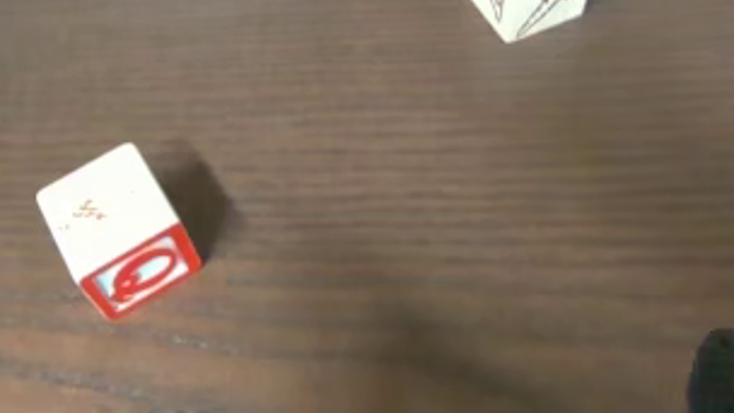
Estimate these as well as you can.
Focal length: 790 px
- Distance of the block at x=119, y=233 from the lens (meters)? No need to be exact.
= 0.20
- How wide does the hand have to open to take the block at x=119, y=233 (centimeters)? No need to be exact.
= 3
